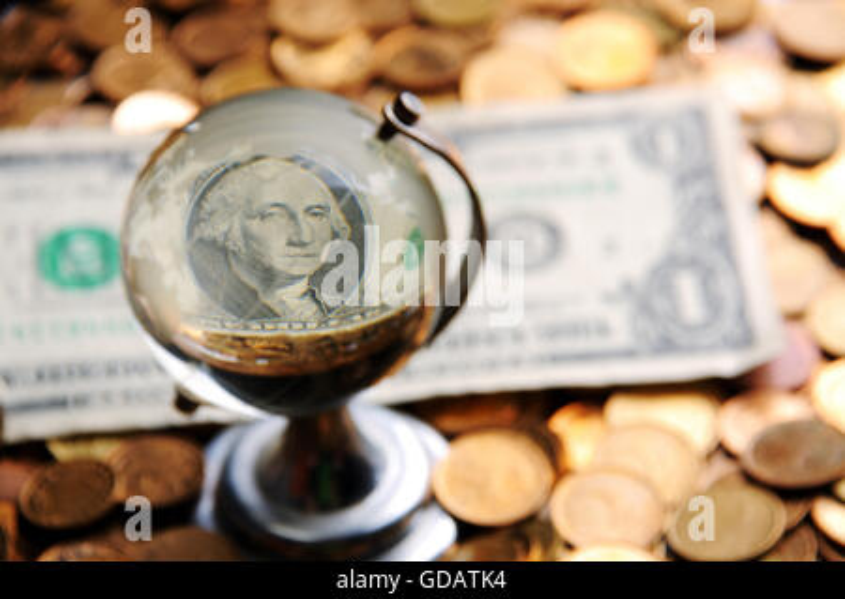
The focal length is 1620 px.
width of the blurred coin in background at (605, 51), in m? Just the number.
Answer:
0.020
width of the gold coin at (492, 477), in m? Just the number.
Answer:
0.019
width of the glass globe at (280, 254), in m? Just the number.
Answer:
0.044
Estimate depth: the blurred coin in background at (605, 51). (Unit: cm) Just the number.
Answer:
32.0
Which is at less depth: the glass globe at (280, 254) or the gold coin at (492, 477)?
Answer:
glass globe
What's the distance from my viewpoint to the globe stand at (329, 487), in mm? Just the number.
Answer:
251
